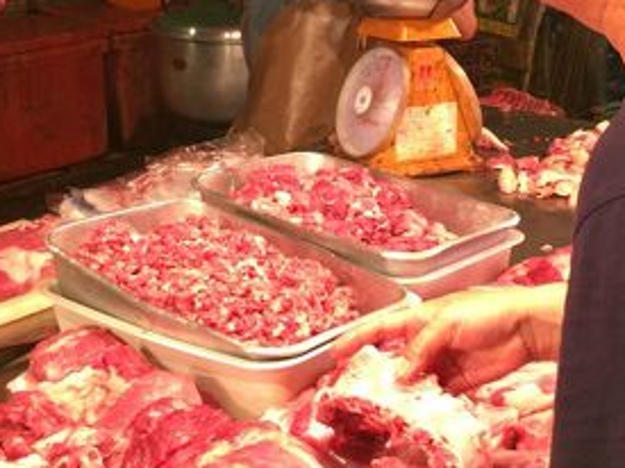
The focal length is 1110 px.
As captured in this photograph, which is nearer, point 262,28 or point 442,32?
point 442,32

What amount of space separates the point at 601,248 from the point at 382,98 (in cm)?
248

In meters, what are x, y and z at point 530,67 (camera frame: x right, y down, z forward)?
(1.49, -1.14, 7.54)

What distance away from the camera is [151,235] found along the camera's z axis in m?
2.72

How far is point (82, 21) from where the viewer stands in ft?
21.4

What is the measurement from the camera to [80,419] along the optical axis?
2.23 m

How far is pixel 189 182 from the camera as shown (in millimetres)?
3340

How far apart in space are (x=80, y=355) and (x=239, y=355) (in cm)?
37

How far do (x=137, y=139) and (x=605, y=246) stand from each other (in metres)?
6.04

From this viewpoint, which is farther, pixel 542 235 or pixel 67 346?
pixel 542 235

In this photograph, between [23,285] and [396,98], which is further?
[396,98]

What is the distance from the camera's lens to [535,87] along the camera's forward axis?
7.79m

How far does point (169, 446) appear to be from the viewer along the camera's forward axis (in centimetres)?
209

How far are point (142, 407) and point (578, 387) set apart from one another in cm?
123

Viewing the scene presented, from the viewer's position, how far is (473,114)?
3705 millimetres

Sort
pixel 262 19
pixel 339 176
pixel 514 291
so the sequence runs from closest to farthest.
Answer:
1. pixel 514 291
2. pixel 339 176
3. pixel 262 19

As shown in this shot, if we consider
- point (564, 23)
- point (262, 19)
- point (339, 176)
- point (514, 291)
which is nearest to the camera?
point (514, 291)

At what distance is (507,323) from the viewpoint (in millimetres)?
2112

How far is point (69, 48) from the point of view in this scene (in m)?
6.29

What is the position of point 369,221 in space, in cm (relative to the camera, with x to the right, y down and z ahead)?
(14, -3, 281)

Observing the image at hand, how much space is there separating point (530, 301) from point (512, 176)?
1492 millimetres

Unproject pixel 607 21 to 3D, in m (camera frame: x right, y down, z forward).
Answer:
(0.35, -0.25, 1.31)

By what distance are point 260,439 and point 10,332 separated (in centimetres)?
101
